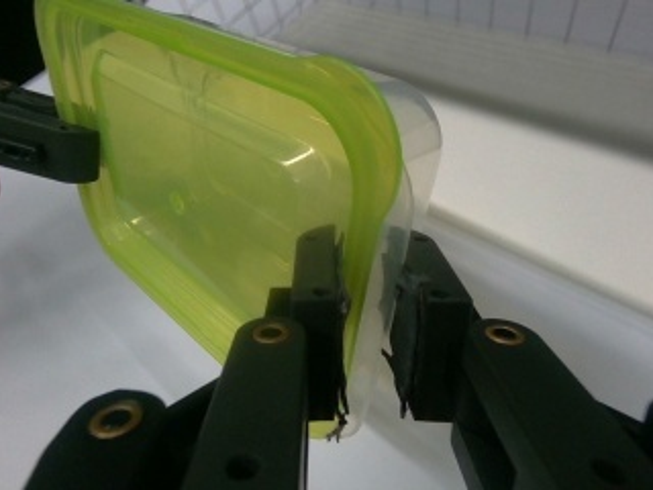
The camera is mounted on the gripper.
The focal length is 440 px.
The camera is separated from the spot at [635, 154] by 229 millimetres.
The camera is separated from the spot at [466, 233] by 236 millimetres.
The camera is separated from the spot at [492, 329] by 73 millimetres.
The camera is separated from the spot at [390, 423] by 197 millimetres.
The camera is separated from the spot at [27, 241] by 318 millimetres.
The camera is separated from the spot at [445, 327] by 77 millimetres.
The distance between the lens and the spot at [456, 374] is 79 millimetres.
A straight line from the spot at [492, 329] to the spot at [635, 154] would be 213 millimetres long.
